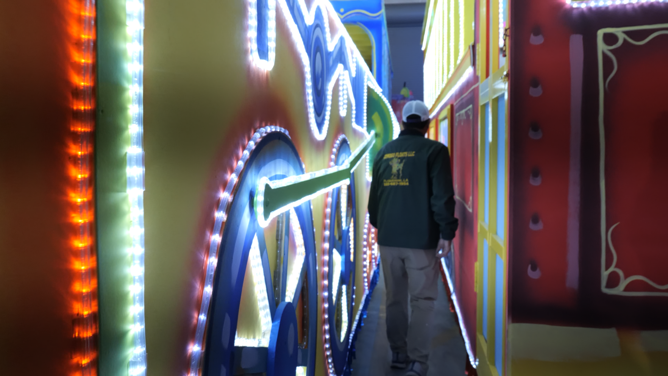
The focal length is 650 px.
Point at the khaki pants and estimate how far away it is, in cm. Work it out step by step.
Pixel: (421, 299)
Endpoints: (408, 248), (426, 373)
Apparent span = √((426 − 408)² + (373 − 248)²) = 126 px
Real span ≈ 80.0 cm
Depth = focal length × real span / apparent span = 650 × 80.0 / 126 = 412.7 cm
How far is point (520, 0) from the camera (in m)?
3.00
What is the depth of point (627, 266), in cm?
293.9
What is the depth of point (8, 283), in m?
1.47
